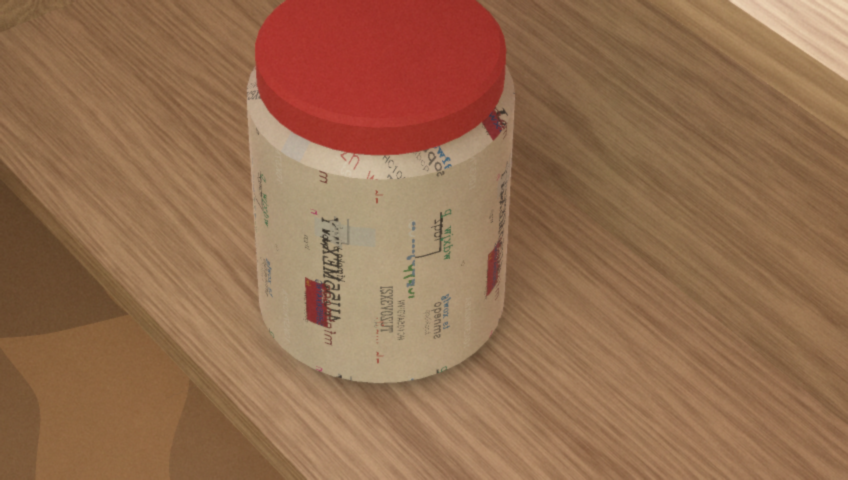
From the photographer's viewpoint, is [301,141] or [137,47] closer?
[301,141]

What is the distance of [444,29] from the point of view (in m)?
0.654

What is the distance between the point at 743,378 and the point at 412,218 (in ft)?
0.460

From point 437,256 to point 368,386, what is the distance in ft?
0.214

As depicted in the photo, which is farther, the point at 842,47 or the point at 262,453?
the point at 262,453

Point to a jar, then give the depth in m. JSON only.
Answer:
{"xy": [381, 182], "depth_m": 0.632}

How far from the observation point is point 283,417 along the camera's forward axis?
68.9 centimetres

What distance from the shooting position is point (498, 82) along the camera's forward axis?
64.1 cm

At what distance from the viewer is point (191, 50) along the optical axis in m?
0.837

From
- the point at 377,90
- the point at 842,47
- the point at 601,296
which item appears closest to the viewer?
the point at 842,47

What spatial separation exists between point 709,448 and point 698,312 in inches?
2.53

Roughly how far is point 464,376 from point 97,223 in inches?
6.12

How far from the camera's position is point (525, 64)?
75.6 centimetres

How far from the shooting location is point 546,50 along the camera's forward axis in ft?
2.431

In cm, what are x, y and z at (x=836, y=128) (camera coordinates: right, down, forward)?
(7.7, -2.1, 38.1)

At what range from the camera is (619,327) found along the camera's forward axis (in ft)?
2.370

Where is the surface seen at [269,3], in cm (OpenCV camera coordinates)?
(-6.5, -10.0, 86.1)

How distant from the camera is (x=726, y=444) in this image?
68.3cm
